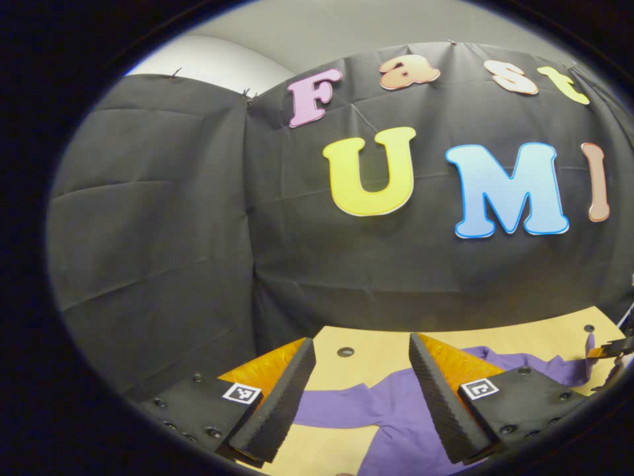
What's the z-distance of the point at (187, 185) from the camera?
That's 91.1 cm.
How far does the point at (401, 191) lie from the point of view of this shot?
Roughly 70.7 cm.
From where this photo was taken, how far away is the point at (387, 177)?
The depth is 75.1 cm.
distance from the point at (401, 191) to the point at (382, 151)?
It's about 21.8 cm.
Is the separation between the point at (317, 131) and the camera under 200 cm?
Yes.
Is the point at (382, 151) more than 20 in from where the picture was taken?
Yes.
